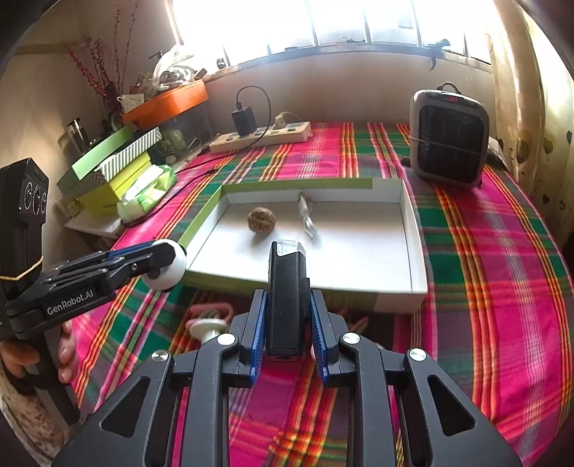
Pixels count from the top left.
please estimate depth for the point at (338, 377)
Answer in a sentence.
That's 6.4 cm.
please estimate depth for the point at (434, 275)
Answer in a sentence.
That's 17.0 cm.
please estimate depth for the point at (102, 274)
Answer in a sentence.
That's 9.1 cm.
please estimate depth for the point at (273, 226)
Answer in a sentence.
That's 24.9 cm.
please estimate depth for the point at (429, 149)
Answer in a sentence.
That's 23.0 cm.
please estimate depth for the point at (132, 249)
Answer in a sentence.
That's 15.3 cm.
